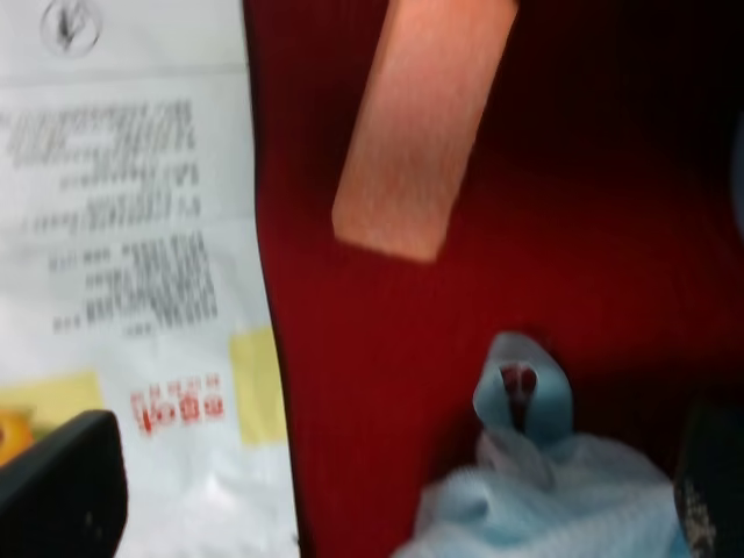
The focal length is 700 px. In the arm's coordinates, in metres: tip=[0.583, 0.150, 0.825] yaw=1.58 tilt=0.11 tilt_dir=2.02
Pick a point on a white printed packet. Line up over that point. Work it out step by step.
White printed packet: at (135, 310)
Going straight down, the gripper lands at: (354, 271)
Error right in the image ≈ -0.063 m
Error up in the image ≈ -0.003 m
Image right, in the arm's axes = (cos(yaw), sin(yaw)) = (cos(1.58), sin(1.58)) = (-0.009, 1.000)
Image up, in the arm's axes = (-sin(yaw), cos(yaw)) = (-1.000, -0.009)
Move = error right * image right + error up * image up = -0.063 * (-0.009, 1.000) + (-0.003) * (-1.000, -0.009) = (0.004, -0.063) m
New position = tip + move = (0.583, 0.150) + (0.004, -0.063) = (0.587, 0.087) m
Length of the move = sqrt(0.004^2 + (-0.063)^2) = 0.063 m
Already lined up (within 0.02 m)? 0.063 >= 0.02, so no
